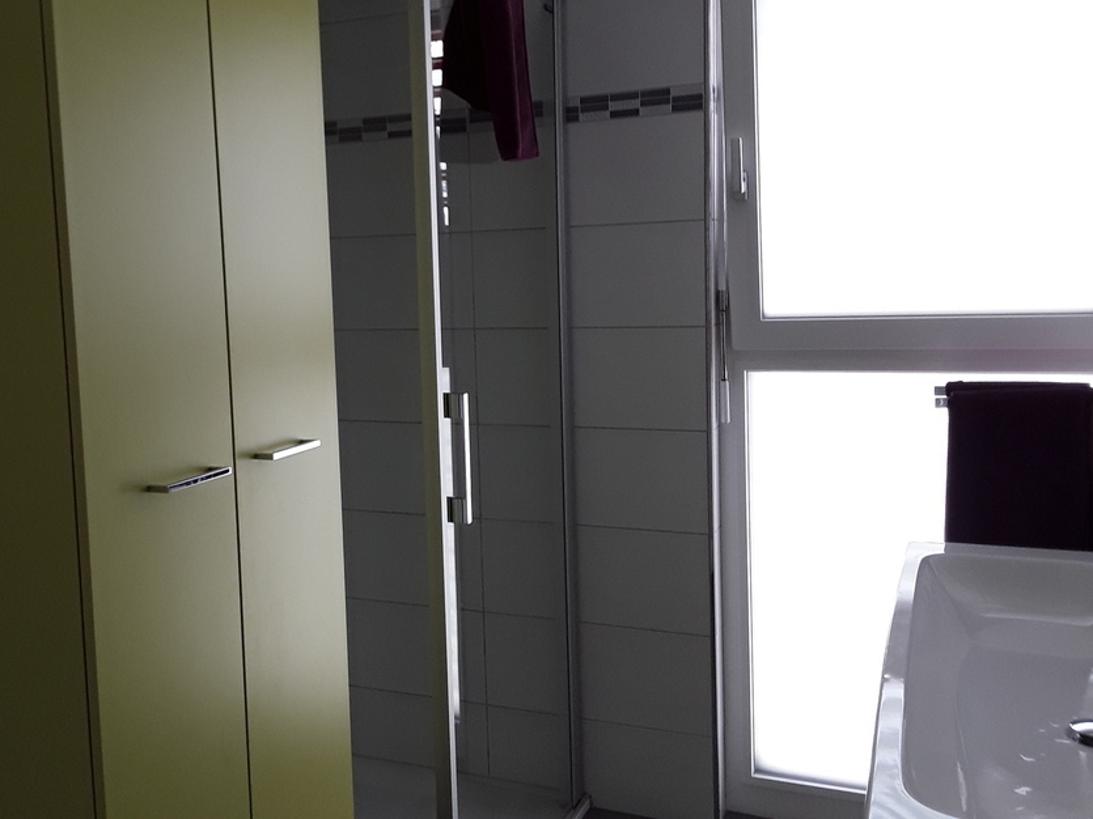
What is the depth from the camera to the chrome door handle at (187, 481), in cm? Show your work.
Edge pixels: (144, 492), (232, 467)
True size across the line of sight ≈ 12.8 cm
Apparent size = √((232 - 144)² + (492 - 467)²) = 91 px
Focal length ≈ 1040 px
Depth = focal length · true size / apparent size = 1040 · 12.8 / 91 = 146.3 cm
